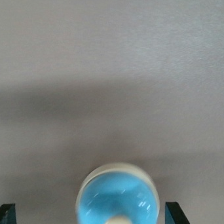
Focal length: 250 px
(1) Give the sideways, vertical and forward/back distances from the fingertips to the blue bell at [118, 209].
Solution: The fingertips need to go 0.018 m to the right, 0.004 m down and 0.005 m forward.
